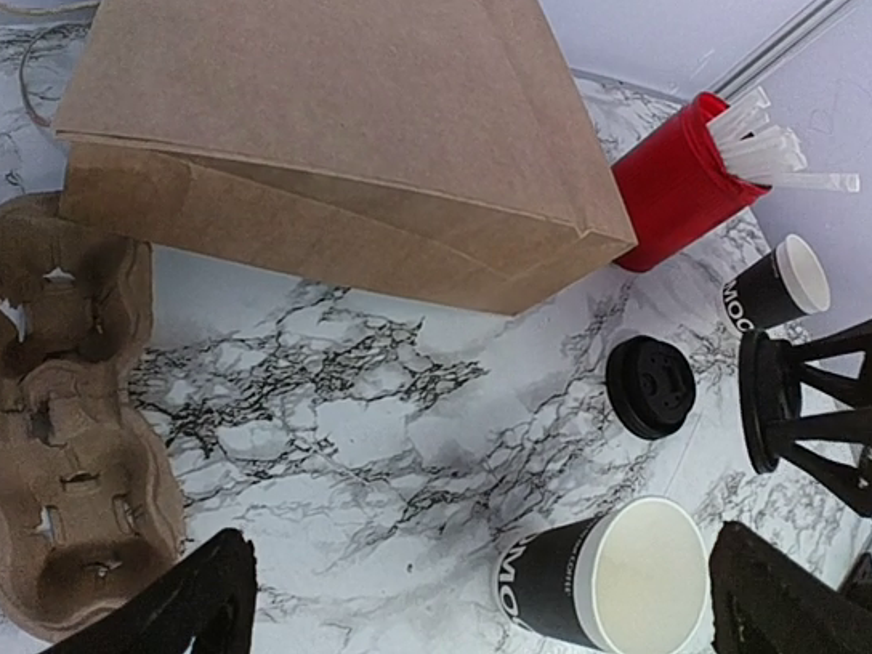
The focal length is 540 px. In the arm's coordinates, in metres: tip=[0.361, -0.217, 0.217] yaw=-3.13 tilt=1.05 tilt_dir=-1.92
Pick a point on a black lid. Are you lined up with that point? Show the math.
Black lid: at (649, 379)
Where the gripper would land if lowered straight down: (276, 552)
Error right in the image ≈ 0.275 m
Error up in the image ≈ 0.137 m
Image right, in the arm's axes = (cos(yaw), sin(yaw)) = (cos(-3.13), sin(-3.13)) = (-1.000, -0.012)
Image up, in the arm's axes = (-sin(yaw), cos(yaw)) = (0.012, -1.000)
Move = error right × image right + error up × image up = 0.275 × (-1.000, -0.012) + 0.137 × (0.012, -1.000) = (-0.273, -0.140) m
New position = tip + move = (0.361, -0.217) + (-0.273, -0.140) = (0.088, -0.357) m
Distance to move = √((-0.273)² + (-0.140)²) = 0.307 m
Lined up (within 0.02 m)? 0.307 ≥ 0.02, so no
